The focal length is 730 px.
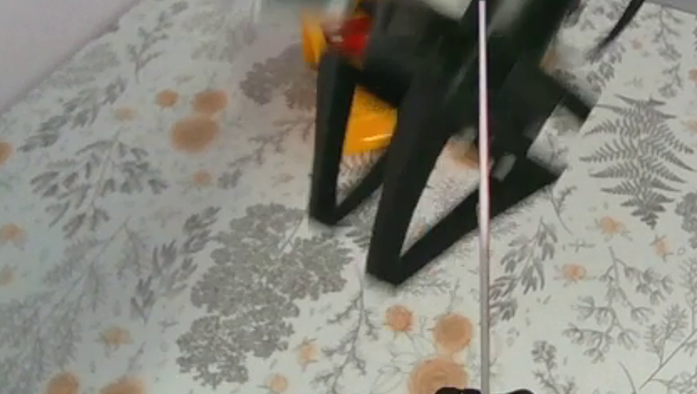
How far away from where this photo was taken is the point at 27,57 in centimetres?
68.2

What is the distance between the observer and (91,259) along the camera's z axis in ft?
1.872

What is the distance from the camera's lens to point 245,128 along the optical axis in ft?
2.133

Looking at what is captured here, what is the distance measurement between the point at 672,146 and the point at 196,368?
16.86 inches

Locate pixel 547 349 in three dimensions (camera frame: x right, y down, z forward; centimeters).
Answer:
(13.9, 10.7, 49.6)

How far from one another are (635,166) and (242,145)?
1.109ft

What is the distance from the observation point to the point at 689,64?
0.677 meters

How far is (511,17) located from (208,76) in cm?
48.0

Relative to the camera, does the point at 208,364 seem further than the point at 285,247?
No

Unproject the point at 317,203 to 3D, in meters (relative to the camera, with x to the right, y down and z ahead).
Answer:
(-0.012, 0.003, 0.318)

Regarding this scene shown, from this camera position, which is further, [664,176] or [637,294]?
[664,176]

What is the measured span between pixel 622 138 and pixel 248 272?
0.339 meters

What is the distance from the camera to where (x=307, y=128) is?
2.121 ft

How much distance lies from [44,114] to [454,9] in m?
0.513

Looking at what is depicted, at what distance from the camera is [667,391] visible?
0.468 meters

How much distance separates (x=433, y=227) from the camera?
271 mm

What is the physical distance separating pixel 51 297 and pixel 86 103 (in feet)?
0.659

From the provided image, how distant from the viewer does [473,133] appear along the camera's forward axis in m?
0.242

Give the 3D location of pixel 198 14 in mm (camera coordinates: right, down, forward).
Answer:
(-147, -184, 756)

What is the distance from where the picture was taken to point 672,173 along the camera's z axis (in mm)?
590

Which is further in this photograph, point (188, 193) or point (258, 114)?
point (258, 114)

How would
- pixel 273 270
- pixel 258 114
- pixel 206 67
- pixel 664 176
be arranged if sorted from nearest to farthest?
pixel 273 270
pixel 664 176
pixel 258 114
pixel 206 67

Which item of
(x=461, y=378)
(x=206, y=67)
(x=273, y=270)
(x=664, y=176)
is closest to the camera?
(x=461, y=378)
